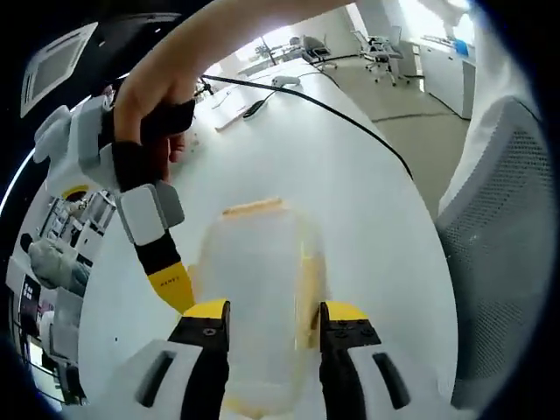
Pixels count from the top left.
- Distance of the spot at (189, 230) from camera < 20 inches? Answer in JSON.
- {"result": true}
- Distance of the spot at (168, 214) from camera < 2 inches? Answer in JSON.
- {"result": false}
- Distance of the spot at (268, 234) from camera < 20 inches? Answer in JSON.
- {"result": true}
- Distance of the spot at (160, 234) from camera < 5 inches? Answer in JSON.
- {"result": true}
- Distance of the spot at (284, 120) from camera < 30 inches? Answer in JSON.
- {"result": true}
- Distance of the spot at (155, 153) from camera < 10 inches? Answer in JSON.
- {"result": true}
